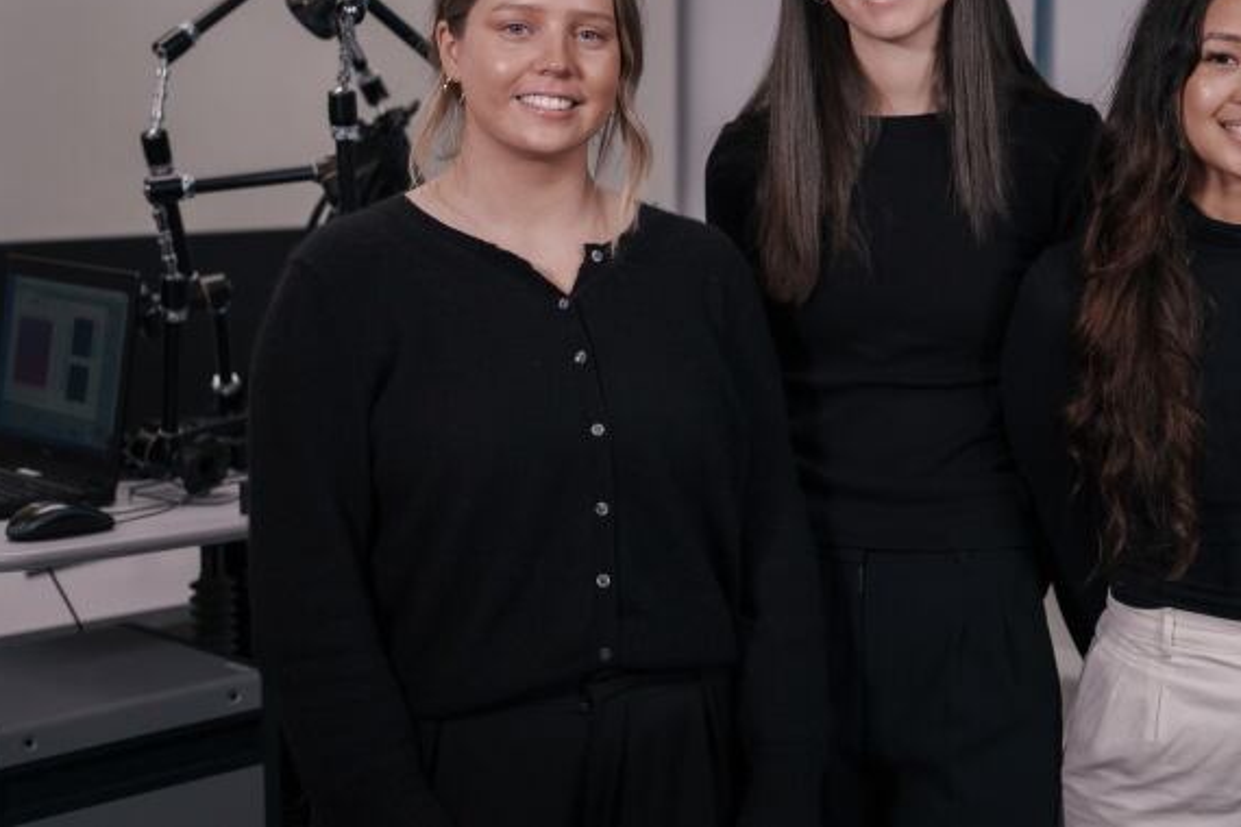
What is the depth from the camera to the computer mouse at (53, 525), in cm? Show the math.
Edges: (5, 528), (114, 517)
Physical size across the view ≈ 14.4 cm
Size in the image = √((114 − 5)² + (528 − 517)²) = 110 px
Focal length ≈ 1760 px
Distance = focal length × physical size / size in the image = 1760 × 14.4 / 110 = 230.4 cm
